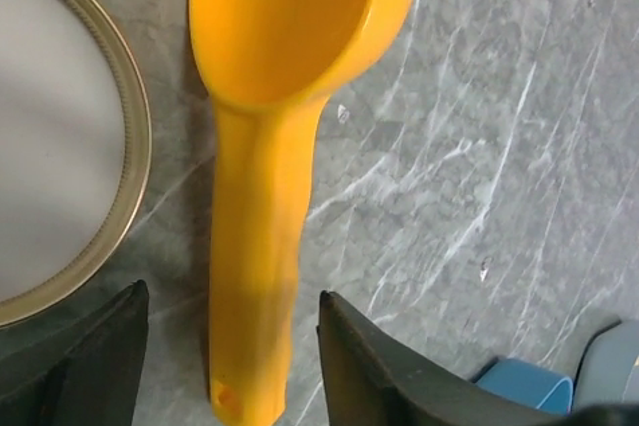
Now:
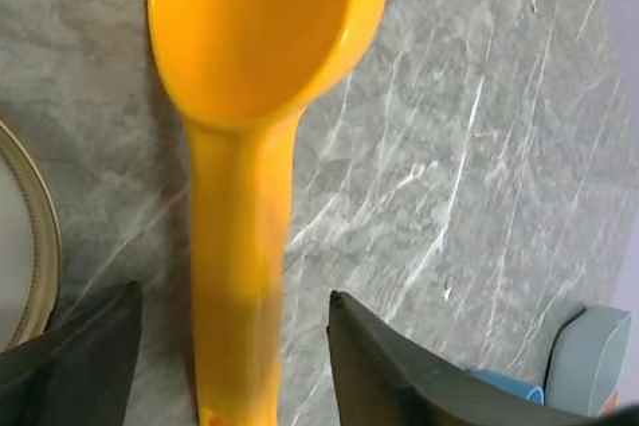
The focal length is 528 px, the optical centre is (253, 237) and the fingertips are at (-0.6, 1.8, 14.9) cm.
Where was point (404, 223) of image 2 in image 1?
[448, 195]
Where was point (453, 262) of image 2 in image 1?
[491, 244]
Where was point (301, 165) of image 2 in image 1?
[358, 120]
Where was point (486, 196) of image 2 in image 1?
[529, 184]
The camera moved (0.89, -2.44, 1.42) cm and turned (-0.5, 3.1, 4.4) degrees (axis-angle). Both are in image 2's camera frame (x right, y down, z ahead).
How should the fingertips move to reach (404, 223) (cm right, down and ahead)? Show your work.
Same point in image 1: (448, 195)
Lens distortion: small
Corrected for the turn = (448, 195) rotated by (0.5, -3.1, -4.4) degrees = (412, 178)
Shift in y = 178 - 223 = -45 px
Pixels from centre = 178 - 237 = -59 px
Depth = (focal length × move down - pixels from centre × move ahead) / shift = (528 × (-2.44) - (-59) × 1.42) / (-45) = (-1288.32 - (-83.78)) / (-45) = -1204.54 / (-45) = 26.8 cm
Right of the camera = (x - centre x) × depth / focal length = (404 - 253) × 26.8 / 528 = 7.7 cm
Down from the camera = (y - centre y) × depth / focal length = (223 - 237) × 26.8 / 528 = -0.7 cm
Offset = (right, down, depth) - fingertips = (7.7, -0.7, 26.8) - (-0.6, 1.8, 14.9) = (8.3, -2.5, 11.9) cm
Would closing now pinch that exact spot? no
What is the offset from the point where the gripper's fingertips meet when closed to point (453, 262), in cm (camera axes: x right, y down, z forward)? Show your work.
Same point in image 1: (491, 244)
Lens distortion: small
Corrected for the turn = (491, 244) rotated by (0.5, -3.1, -4.4) degrees = (457, 222)
Shift in y = 222 - 262 = -40 px
Pixels from centre = 222 - 237 = -15 px
Depth = (focal length × move down - pixels from centre × move ahead) / shift = (528 × (-2.44) - (-15) × 1.42) / (-40) = (-1288.32 - (-21.3)) / (-40) = -1267.02 / (-40) = 31.7 cm
Right of the camera = (x - centre x) × depth / focal length = (453 - 253) × 31.7 / 528 = 12.0 cm
Down from the camera = (y - centre y) × depth / focal length = (262 - 237) × 31.7 / 528 = 1.5 cm
Offset = (right, down, depth) - fingertips = (12.0, 1.5, 31.7) - (-0.6, 1.8, 14.9) = (12.6, -0.3, 16.8) cm
Would closing now pinch that exact spot? no
